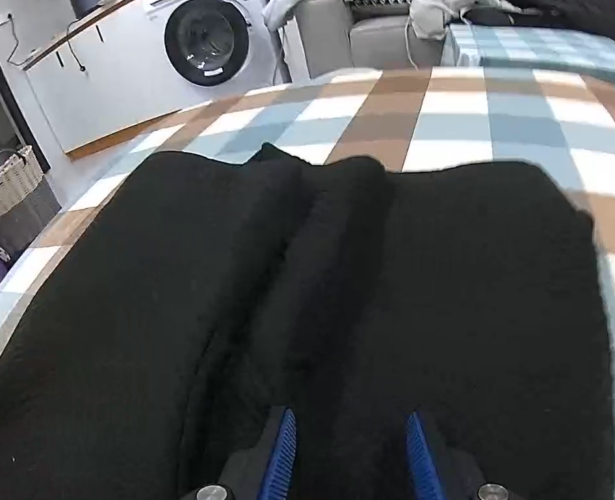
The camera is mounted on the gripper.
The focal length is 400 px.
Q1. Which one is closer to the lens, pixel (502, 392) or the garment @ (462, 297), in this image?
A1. Between pixel (502, 392) and the garment @ (462, 297), the one closer to the camera is pixel (502, 392).

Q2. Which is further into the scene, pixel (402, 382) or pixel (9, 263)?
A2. When pixel (402, 382) and pixel (9, 263) are compared by camera distance, the farther is pixel (9, 263).

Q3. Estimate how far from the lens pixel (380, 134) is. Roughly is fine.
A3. In this image, the depth of pixel (380, 134) is roughly 35 cm.

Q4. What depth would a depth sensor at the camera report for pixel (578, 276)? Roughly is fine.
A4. Pixel (578, 276) sits 15 cm from the camera.

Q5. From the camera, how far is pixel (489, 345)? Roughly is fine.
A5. Pixel (489, 345) is at a depth of 14 cm.

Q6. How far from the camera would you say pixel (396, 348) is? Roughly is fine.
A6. The picture puts pixel (396, 348) at a depth of 15 cm.

